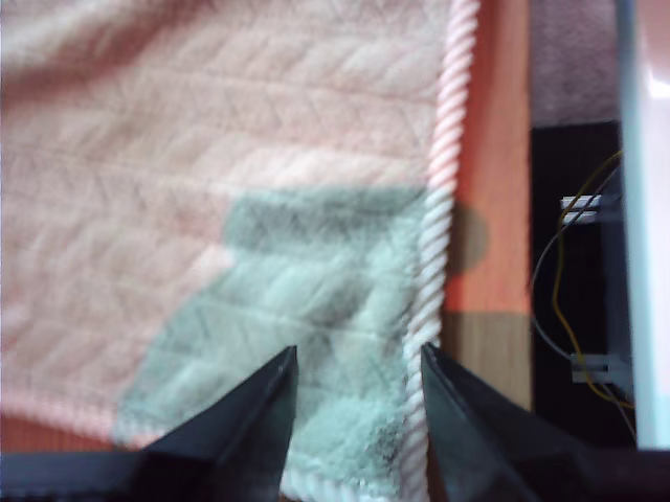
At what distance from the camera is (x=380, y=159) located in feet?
0.56

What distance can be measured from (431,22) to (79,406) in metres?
0.20

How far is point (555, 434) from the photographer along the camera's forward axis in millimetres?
83

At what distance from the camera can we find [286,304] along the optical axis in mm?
170

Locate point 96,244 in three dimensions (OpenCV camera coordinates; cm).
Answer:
(-10.0, -0.5, 19.4)

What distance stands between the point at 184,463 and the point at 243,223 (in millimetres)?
118

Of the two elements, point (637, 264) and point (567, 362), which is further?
point (567, 362)

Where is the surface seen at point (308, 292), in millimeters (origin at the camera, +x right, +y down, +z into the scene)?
(-12, 13, 169)

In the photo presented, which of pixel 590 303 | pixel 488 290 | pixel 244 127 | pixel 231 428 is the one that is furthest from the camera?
pixel 590 303

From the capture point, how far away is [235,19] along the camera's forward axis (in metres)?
0.19

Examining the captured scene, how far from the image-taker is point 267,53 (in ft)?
0.61

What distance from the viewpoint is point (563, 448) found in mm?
78

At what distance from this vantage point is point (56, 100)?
208 mm

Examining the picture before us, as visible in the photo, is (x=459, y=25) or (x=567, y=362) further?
(x=567, y=362)

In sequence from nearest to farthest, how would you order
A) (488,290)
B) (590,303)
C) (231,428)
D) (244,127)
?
(231,428) < (488,290) < (244,127) < (590,303)

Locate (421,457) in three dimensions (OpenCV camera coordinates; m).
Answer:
(0.026, 0.066, 0.155)

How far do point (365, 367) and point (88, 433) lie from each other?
11.4 cm

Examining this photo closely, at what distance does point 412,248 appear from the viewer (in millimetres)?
162

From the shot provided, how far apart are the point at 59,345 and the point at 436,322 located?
0.15 m

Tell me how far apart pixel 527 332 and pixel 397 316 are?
0.137ft

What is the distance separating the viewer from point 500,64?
165mm

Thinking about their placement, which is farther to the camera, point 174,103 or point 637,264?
point 174,103

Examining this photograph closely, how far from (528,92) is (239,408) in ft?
0.45
